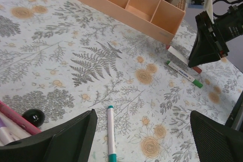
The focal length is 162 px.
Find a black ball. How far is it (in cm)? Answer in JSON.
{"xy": [33, 117], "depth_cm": 23.7}
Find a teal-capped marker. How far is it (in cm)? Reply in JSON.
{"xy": [110, 139], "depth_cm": 28.8}
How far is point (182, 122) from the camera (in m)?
0.381
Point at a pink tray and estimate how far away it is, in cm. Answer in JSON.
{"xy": [11, 114], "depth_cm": 22.7}
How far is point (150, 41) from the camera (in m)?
0.491
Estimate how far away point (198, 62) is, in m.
0.405
